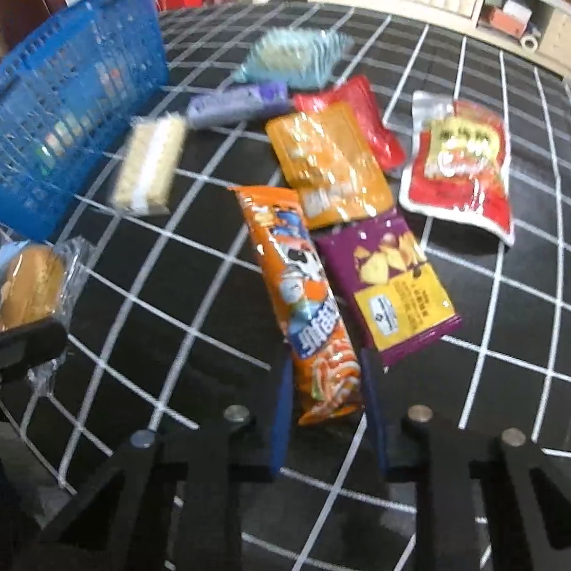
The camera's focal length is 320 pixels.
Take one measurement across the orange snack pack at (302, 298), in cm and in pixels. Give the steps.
True size ≈ 2.4 cm
Edge pixels: (272, 307), (331, 290)
Apparent size = √((331 − 272)² + (307 − 290)²) = 61 px
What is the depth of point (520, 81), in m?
0.26
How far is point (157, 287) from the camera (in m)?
0.17
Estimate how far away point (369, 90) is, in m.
0.21
